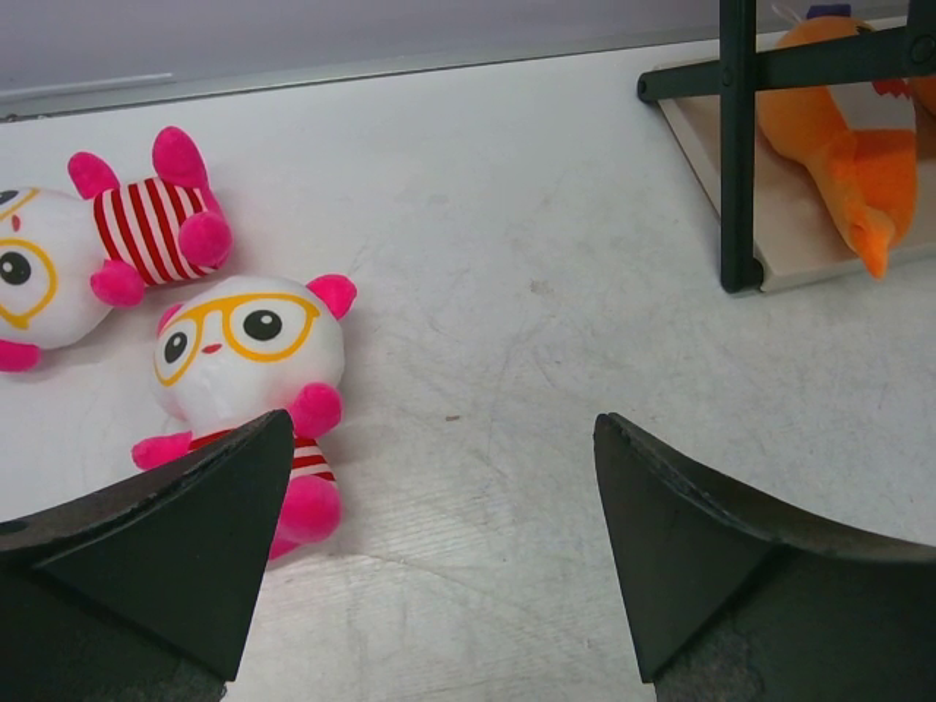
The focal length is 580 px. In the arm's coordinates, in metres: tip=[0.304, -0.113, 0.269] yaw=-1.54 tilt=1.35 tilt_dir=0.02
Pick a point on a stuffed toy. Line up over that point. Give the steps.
Stuffed toy: at (79, 256)
Going straight down, the gripper lands at: (443, 555)
Error right in the image ≈ -0.249 m
Error up in the image ≈ 0.177 m
Image right, in the arm's axes = (cos(yaw), sin(yaw)) = (cos(-1.54), sin(-1.54)) = (0.031, -1.000)
Image up, in the arm's axes = (-sin(yaw), cos(yaw)) = (1.000, 0.031)
Move = error right × image right + error up × image up = -0.249 × (0.031, -1.000) + 0.177 × (1.000, 0.031) = (0.169, 0.254) m
New position = tip + move = (0.304, -0.113) + (0.169, 0.254) = (0.473, 0.141) m
Distance to move = √(0.169² + 0.254²) = 0.305 m
Already lined up (within 0.02 m)? 0.305 ≥ 0.02, so no
